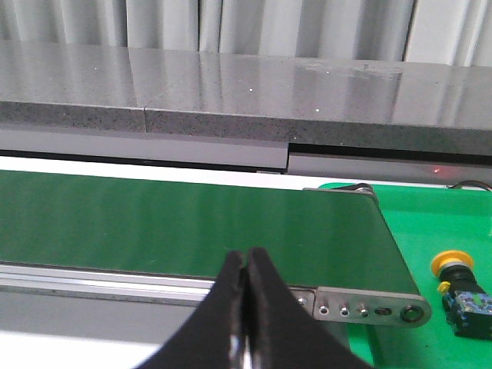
To be level with the metal end plate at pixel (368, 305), the gripper must still advance 12.3 centimeters.
Seen from the wrist camera, the metal end plate is offset from the fingertips by 8.5 centimeters to the right.
